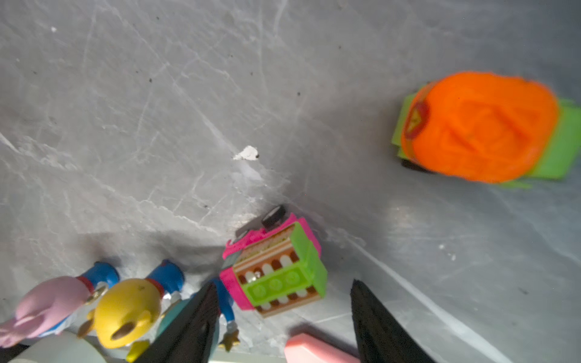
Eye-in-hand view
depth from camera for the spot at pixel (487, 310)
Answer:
approximately 0.095 meters
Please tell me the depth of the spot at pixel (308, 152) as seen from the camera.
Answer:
approximately 0.098 meters
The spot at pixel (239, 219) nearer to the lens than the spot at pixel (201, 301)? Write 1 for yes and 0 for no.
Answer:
0
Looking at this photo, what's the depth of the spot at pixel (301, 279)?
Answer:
approximately 0.073 meters
